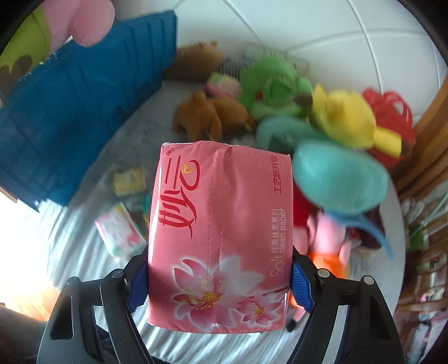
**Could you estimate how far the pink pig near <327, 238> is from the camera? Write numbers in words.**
nine inches

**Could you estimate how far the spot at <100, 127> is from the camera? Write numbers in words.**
twelve inches

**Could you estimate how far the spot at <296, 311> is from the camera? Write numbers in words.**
ten inches

